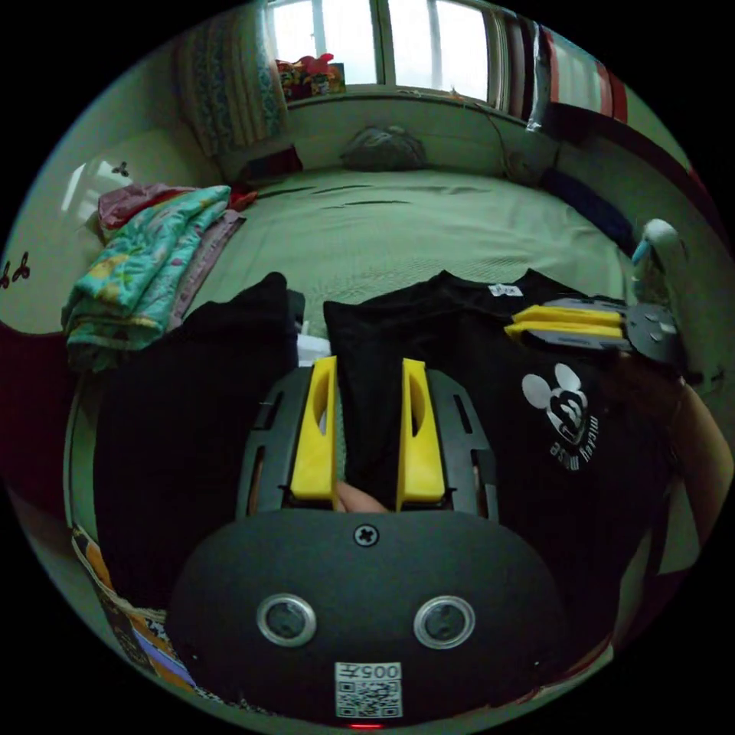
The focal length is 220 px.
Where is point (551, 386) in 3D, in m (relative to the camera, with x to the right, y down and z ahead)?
(0.243, 0.016, 0.229)

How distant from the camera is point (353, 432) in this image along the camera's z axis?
0.208m

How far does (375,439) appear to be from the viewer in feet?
0.677

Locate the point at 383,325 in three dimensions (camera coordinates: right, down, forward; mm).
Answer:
(15, -62, 268)

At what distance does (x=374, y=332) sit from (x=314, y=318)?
0.092 m

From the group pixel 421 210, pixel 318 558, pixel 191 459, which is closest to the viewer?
pixel 318 558

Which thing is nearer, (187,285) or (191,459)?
(191,459)

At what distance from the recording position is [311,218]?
48.0 cm

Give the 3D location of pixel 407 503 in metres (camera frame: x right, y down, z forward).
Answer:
(0.012, 0.043, 0.063)

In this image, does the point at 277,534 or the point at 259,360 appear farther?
the point at 259,360

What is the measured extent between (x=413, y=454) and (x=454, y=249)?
0.424m

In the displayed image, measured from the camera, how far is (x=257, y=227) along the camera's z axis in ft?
1.634

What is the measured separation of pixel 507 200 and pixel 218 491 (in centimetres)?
111.6

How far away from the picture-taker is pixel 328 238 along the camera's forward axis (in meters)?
0.408

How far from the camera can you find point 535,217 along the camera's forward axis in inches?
20.04

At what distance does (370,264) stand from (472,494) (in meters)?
0.367

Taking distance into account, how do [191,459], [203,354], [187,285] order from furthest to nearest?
[187,285] > [203,354] > [191,459]

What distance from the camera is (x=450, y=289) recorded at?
294mm

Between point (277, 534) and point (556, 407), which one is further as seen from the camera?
point (556, 407)

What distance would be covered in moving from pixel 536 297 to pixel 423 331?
227 mm

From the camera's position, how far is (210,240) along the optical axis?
1.337 ft

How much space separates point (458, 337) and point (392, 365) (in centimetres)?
9.7

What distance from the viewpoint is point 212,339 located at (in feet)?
0.538
